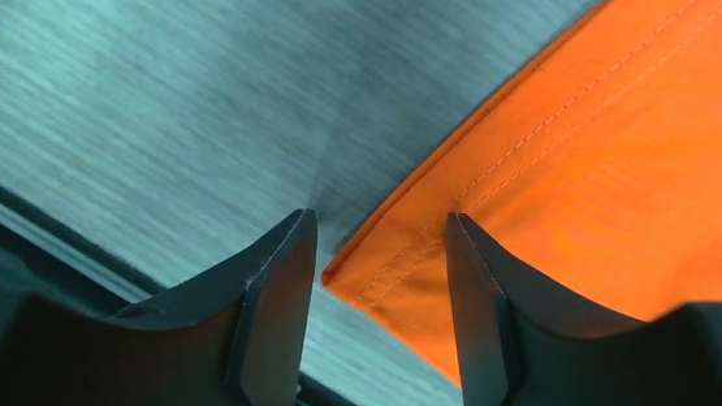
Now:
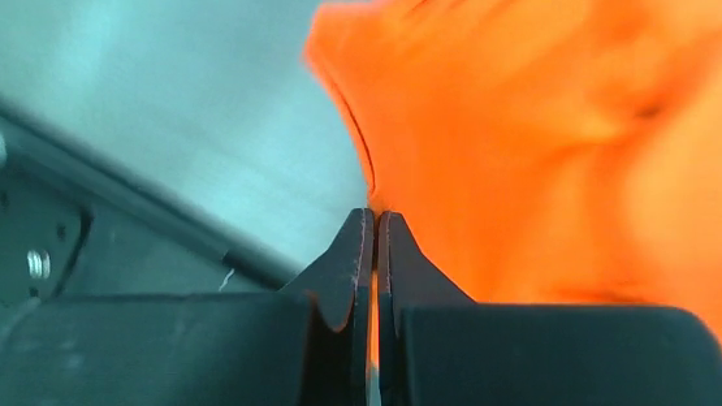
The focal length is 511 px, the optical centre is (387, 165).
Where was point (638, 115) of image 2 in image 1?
out of view
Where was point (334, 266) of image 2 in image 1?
on the gripper
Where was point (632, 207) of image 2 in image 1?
out of view
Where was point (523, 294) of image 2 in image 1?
out of view
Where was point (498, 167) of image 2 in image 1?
out of view
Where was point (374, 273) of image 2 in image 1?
on the gripper
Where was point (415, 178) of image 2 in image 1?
hidden
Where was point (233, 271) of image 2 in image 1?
out of view
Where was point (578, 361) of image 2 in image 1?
on the gripper
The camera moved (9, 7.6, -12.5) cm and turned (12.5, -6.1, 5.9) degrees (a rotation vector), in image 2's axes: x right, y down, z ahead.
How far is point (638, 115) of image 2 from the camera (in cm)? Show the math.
Match in image 1: out of view, so can't triangulate
Estimated depth: about 23.0 cm
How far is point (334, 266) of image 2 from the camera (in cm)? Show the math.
Match in image 1: it moves with the camera, so can't triangulate
Estimated depth: about 9.9 cm
